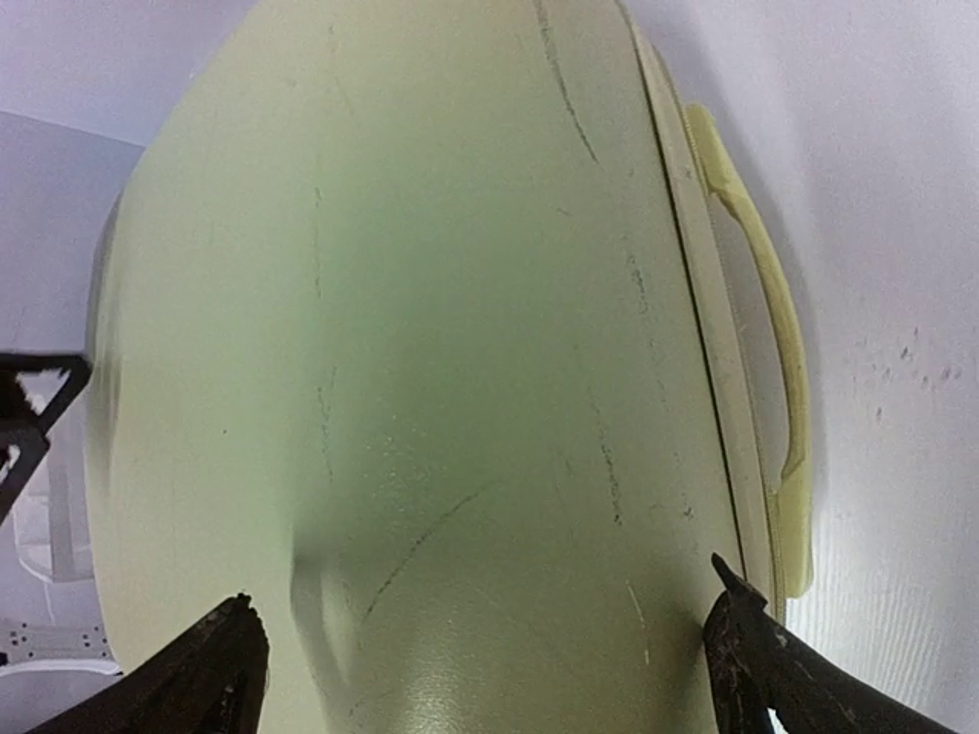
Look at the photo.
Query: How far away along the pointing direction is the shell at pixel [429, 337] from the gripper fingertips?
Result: 24 mm
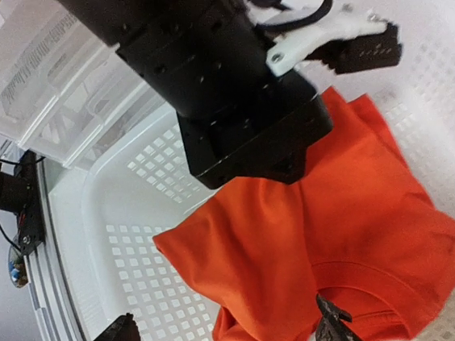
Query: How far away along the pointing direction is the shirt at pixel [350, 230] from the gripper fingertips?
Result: 93 mm
